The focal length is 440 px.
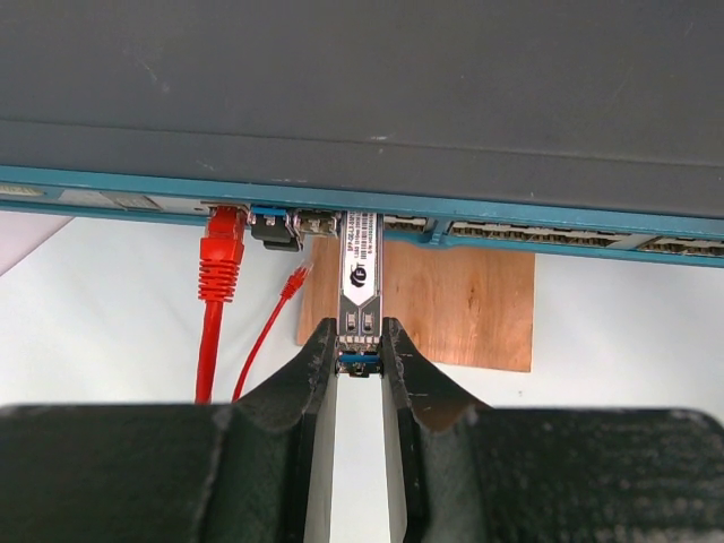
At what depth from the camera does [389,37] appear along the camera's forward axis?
0.467ft

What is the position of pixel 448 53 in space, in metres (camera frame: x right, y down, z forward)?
(0.026, -0.071, 0.140)

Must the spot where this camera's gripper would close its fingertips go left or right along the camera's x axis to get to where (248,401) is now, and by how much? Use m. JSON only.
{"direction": "left", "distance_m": 0.020}

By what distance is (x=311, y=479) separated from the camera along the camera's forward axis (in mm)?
62

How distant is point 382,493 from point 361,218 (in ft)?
1.10

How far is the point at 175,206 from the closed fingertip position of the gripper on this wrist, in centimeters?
8.3

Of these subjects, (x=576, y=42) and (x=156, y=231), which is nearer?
(x=576, y=42)

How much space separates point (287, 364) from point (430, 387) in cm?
3.4

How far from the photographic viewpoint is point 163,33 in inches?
5.79

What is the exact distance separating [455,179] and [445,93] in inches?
1.13

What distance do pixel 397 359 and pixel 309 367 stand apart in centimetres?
2.1

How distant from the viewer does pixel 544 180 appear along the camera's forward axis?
0.431 feet

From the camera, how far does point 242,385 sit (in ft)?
1.39

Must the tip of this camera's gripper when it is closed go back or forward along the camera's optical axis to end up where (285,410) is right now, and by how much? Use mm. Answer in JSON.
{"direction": "back", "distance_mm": 73}

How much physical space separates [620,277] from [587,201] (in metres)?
0.34

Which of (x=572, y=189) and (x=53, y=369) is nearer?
(x=572, y=189)

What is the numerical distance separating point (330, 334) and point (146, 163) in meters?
0.08

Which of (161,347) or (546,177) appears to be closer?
(546,177)

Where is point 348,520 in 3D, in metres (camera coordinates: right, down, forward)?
(-0.015, 0.222, 0.396)

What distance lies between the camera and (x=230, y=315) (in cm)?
44.1

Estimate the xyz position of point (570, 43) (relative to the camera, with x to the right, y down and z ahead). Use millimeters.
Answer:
(65, -74, 139)

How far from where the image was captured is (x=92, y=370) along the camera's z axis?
44.0 centimetres

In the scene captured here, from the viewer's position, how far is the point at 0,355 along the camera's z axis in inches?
17.70

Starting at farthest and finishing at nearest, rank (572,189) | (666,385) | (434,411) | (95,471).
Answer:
(666,385) → (572,189) → (434,411) → (95,471)

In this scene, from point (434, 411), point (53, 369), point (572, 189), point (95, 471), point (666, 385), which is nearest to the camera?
point (95, 471)

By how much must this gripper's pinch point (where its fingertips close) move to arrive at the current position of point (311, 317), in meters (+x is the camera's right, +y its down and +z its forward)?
(-0.051, 0.023, 0.279)

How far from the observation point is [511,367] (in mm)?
402
